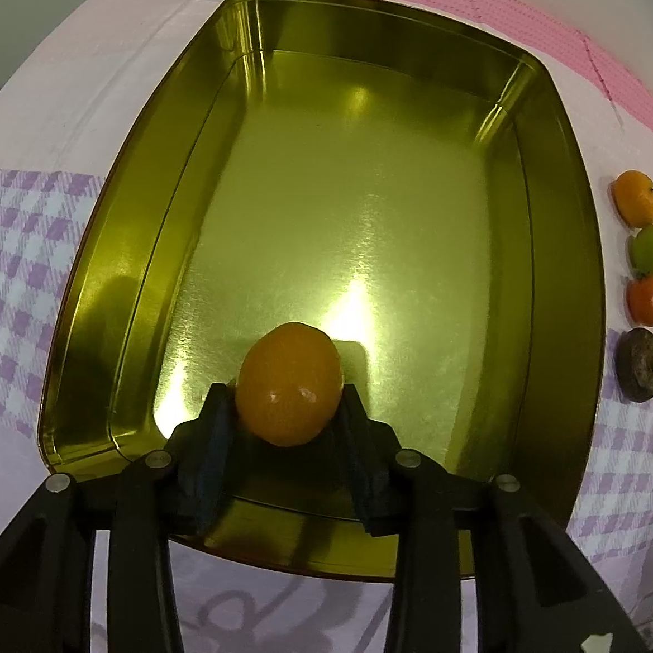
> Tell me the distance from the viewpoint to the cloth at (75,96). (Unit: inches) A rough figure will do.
7 inches
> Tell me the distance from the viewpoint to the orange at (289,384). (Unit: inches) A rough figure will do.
4 inches
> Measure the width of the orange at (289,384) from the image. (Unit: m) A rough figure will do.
0.03 meters
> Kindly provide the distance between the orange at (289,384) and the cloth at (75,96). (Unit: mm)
237 millimeters
